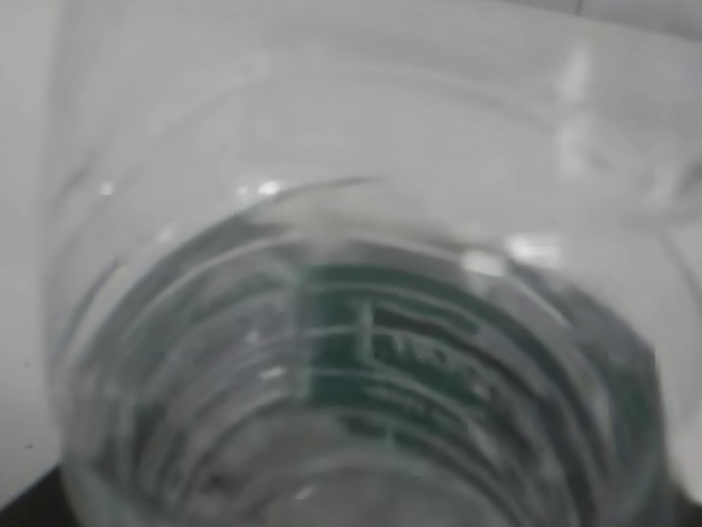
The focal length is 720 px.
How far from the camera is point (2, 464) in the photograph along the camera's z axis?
159 millimetres

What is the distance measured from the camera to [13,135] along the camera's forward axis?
0.29 m

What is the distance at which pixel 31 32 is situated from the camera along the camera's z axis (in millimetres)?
394

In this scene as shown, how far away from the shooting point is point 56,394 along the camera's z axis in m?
0.18

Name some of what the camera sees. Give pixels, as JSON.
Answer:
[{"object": "bottle", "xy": [401, 330]}]

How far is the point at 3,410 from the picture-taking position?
0.564ft
